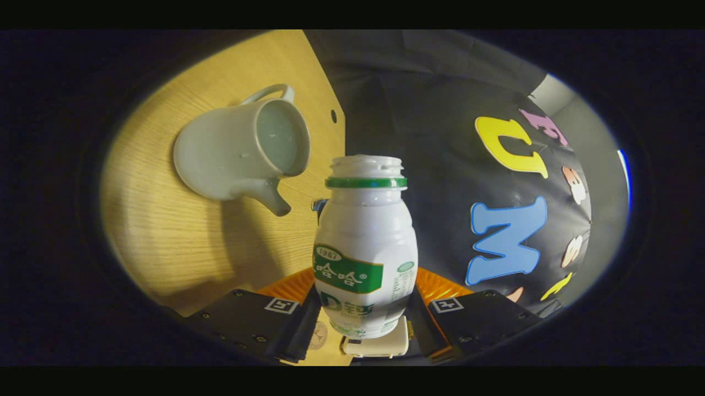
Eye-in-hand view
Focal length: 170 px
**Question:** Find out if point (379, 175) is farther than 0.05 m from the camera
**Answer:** yes

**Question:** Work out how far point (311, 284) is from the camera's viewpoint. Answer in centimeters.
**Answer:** 10.6 cm

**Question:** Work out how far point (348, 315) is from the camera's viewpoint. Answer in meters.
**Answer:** 0.088 m

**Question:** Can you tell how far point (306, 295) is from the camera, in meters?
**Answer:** 0.089 m

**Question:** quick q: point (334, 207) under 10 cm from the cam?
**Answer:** yes

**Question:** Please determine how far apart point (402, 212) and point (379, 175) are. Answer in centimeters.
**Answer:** 2.5 cm

